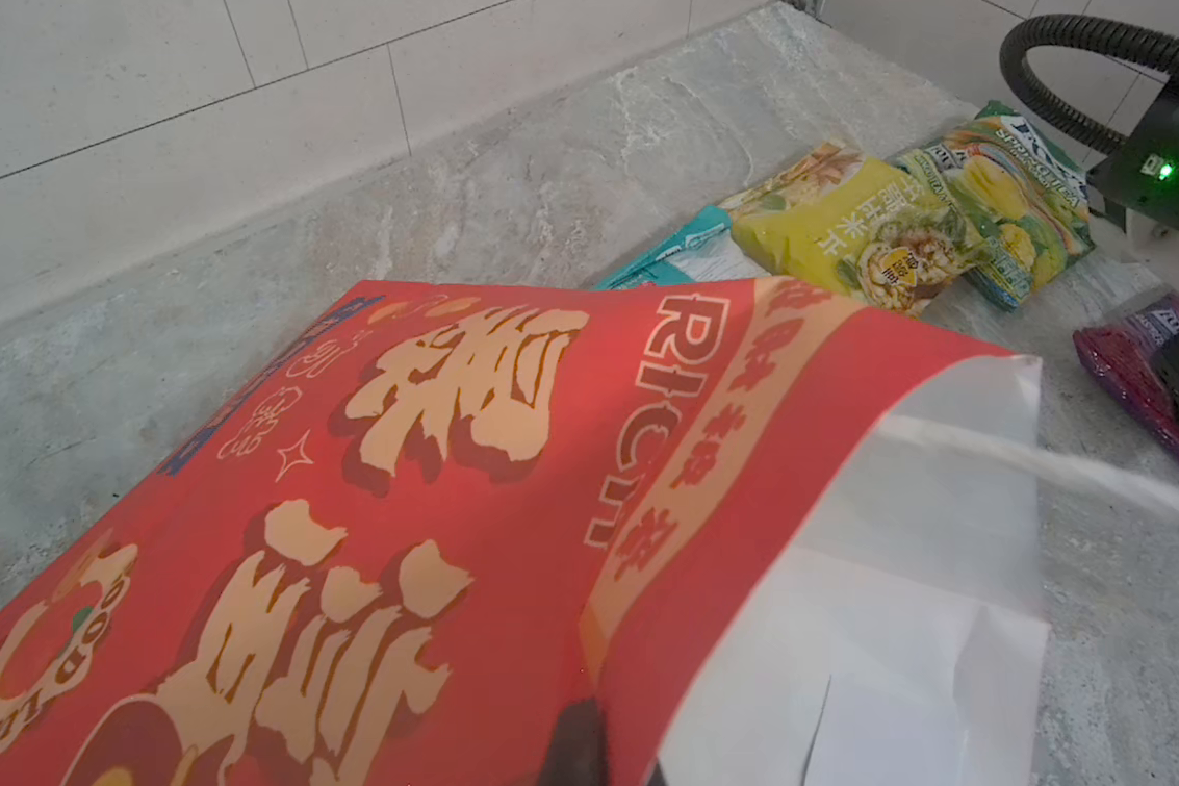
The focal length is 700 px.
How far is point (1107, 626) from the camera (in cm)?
33.5
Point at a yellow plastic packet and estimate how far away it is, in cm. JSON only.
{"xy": [841, 222], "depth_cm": 46.0}
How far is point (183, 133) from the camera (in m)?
0.449
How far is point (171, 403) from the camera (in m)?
0.383
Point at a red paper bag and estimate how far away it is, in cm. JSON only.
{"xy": [472, 521], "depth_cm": 14.2}
